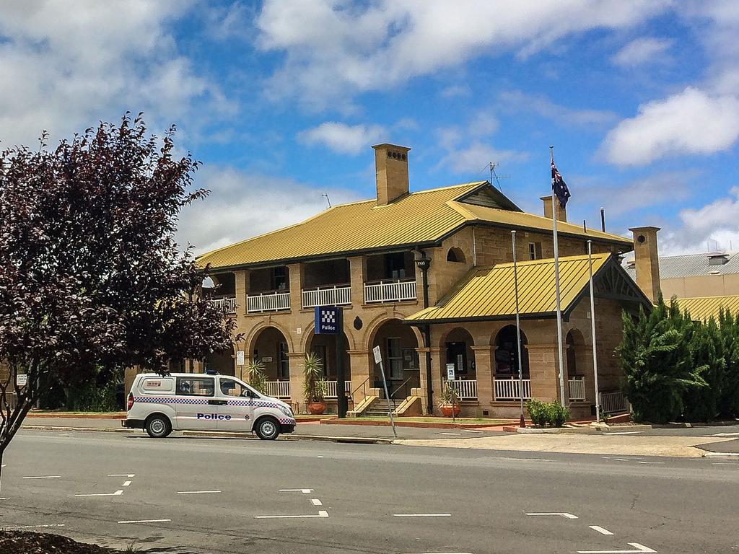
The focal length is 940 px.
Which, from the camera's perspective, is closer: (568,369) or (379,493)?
(379,493)

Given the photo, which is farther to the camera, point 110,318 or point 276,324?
point 276,324

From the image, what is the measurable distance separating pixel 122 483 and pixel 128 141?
809 cm

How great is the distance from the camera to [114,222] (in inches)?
385

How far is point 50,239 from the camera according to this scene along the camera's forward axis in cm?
962

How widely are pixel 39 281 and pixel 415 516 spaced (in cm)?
560

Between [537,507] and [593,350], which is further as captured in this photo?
[593,350]

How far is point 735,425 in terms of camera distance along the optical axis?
30828 millimetres

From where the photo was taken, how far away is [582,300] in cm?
3253

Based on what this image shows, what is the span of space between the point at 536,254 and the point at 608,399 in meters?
9.13

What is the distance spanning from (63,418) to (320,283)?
12.4 meters

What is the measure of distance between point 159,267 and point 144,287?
0.28 metres

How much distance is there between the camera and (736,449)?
72.6 feet

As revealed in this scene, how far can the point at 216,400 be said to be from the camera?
88.7ft

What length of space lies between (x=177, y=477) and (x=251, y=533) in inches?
237

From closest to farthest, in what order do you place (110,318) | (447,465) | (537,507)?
(110,318), (537,507), (447,465)

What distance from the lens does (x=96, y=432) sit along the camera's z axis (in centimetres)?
3219

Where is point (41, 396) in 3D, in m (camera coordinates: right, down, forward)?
(-3.49, 1.27, 10.02)

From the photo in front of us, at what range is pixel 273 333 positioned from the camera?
141 feet

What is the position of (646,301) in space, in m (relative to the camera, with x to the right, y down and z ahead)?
(10.62, 0.95, 36.09)

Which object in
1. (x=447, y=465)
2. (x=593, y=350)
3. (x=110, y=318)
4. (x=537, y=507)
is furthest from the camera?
(x=593, y=350)

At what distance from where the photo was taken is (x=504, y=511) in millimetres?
12406

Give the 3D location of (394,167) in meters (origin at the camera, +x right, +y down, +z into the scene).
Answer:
(1.15, -5.07, 43.72)
